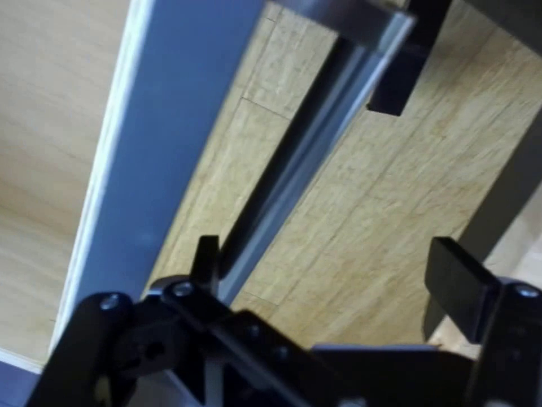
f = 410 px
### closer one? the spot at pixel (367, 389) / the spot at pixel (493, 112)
spot at pixel (367, 389)

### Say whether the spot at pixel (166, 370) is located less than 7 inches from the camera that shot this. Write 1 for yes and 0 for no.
1

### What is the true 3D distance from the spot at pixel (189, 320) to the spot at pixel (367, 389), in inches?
1.7

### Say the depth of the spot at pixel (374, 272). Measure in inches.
50.6

